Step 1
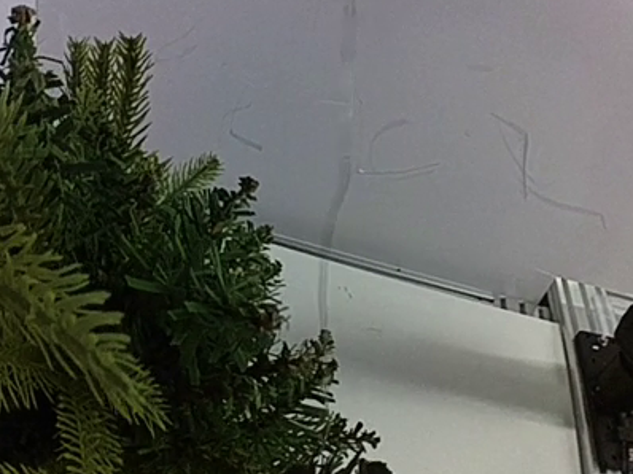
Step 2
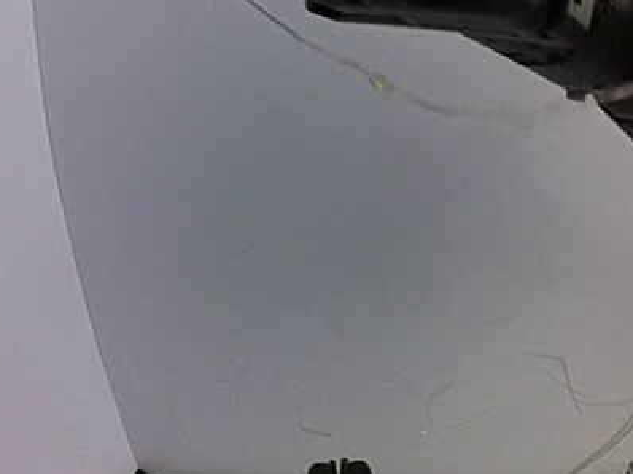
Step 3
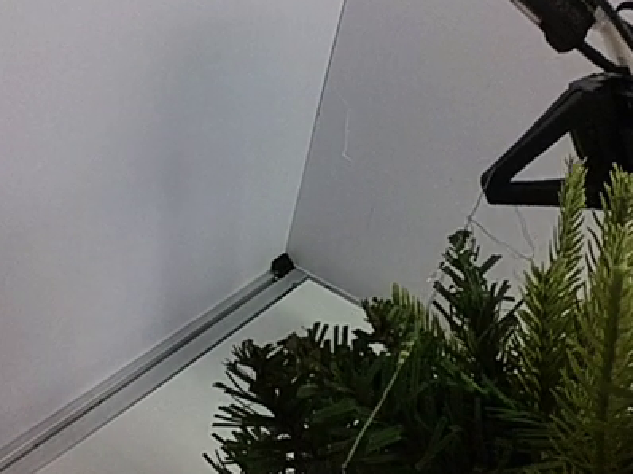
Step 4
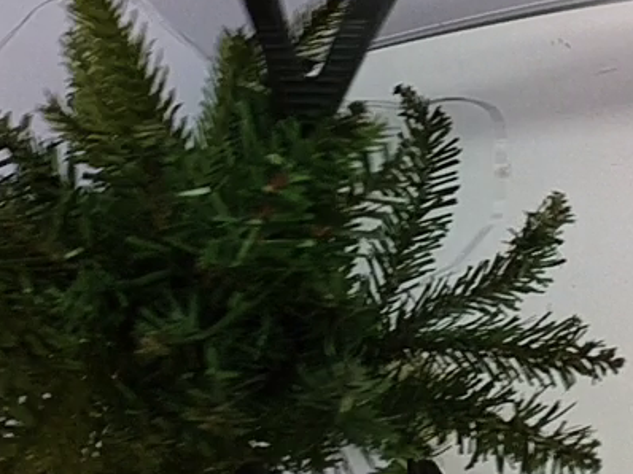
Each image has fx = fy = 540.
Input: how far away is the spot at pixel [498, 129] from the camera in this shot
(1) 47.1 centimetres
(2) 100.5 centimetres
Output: (1) 47.1 centimetres
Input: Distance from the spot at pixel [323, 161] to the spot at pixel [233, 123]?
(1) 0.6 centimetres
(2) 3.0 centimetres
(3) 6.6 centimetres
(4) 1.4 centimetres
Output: (2) 3.0 centimetres
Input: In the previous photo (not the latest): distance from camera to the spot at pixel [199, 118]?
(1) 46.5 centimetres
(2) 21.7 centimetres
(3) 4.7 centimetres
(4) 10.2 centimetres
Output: (1) 46.5 centimetres
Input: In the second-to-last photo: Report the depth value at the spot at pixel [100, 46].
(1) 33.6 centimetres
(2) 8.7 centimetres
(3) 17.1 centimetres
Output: (1) 33.6 centimetres
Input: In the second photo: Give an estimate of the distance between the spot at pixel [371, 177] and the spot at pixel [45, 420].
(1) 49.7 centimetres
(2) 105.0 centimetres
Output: (1) 49.7 centimetres
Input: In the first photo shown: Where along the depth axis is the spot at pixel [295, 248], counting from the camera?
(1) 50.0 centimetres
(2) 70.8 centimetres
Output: (2) 70.8 centimetres
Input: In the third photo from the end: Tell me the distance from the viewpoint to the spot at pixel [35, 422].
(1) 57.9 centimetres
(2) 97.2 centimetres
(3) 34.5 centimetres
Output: (1) 57.9 centimetres
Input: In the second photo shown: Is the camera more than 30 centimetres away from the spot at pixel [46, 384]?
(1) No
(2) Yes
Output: (2) Yes
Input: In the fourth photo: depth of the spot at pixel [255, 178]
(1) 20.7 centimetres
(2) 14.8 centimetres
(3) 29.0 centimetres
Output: (2) 14.8 centimetres
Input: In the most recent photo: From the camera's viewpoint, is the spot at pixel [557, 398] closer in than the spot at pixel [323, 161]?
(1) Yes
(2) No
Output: (2) No
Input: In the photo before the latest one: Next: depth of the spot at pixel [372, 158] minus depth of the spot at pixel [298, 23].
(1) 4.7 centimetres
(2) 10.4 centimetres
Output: (2) 10.4 centimetres
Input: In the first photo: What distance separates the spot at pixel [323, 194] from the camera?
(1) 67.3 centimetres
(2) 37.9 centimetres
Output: (1) 67.3 centimetres
